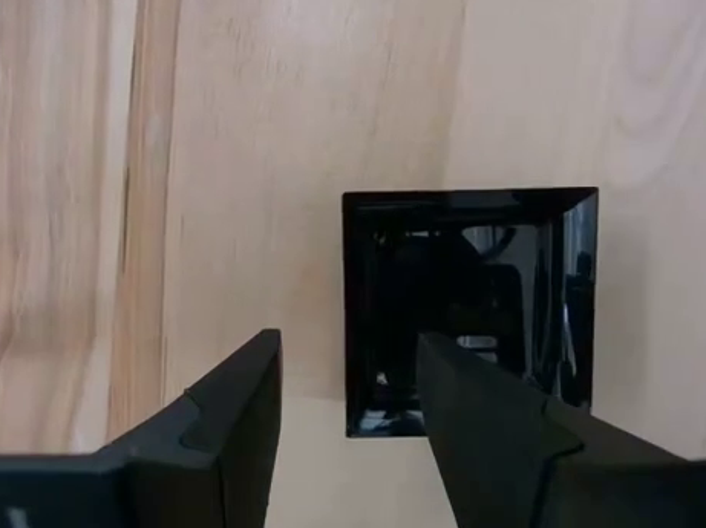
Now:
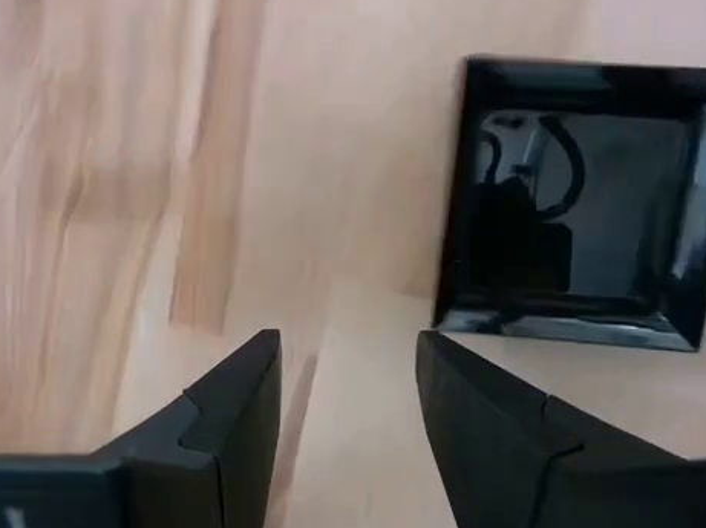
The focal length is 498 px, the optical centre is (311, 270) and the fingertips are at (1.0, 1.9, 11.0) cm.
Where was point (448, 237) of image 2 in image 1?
[348, 341]
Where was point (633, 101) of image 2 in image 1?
[497, 215]
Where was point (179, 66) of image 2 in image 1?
[98, 213]
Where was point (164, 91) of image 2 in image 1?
[85, 235]
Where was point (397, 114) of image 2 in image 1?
[296, 243]
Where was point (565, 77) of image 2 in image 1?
[434, 202]
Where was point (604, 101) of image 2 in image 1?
[471, 217]
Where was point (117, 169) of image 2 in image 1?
[45, 307]
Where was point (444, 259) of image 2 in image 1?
[348, 361]
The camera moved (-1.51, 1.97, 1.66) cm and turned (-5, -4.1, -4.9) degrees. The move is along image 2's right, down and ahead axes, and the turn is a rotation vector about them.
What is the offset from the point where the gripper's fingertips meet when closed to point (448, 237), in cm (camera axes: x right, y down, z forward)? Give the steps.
Same point in image 1: (348, 341)
Lens distortion: small
Corrected for the turn = (348, 341) rotated by (5, 4.1, 4.9) degrees = (379, 302)
Disparity in x = 379 − 448 = -69 px
Pixels from centre = 379 − 311 = 68 px
Depth = (focal length × move right − pixels from centre × move ahead) / disparity = (498 × (-1.51) − 68 × 1.66) / (-69) = (-751.98 − 112.88) / (-69) = -864.86 / (-69) = 12.5 cm
Right of the camera = (x − centre x) × depth / focal length = (448 − 311) × 12.5 / 498 = 3.4 cm
Down from the camera = (y − centre y) × depth / focal length = (237 − 270) × 12.5 / 498 = -0.8 cm
Offset = (right, down, depth) − fingertips = (3.4, -0.8, 12.5) − (1.0, 1.9, 11.0) = (2.4, -2.7, 1.5) cm
Between the fingers? no
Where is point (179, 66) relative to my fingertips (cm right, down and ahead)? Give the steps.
Same point in image 1: (98, 213)
Lens distortion: small
Corrected for the turn = (98, 213) rotated by (5, 4.1, 4.9) degrees = (143, 154)
Disparity in y = 154 − 66 = 88 px
Pixels from centre = 154 − 270 = -116 px
Depth = (focal length × move down − pixels from centre × move ahead) / disparity = (498 × 1.97 − (-116) × 1.66) / 88 = (981.06 − (-192.56)) / 88 = 1173.62 / 88 = 13.3 cm
Right of the camera = (x − centre x) × depth / focal length = (179 − 311) × 13.3 / 498 = -3.5 cm
Down from the camera = (y − centre y) × depth / focal length = (66 − 270) × 13.3 / 498 = -5.4 cm
Offset = (right, down, depth) − fingertips = (-3.5, -5.4, 13.3) − (1.0, 1.9, 11.0) = (-4.5, -7.3, 2.3) cm
Between the fingers? no
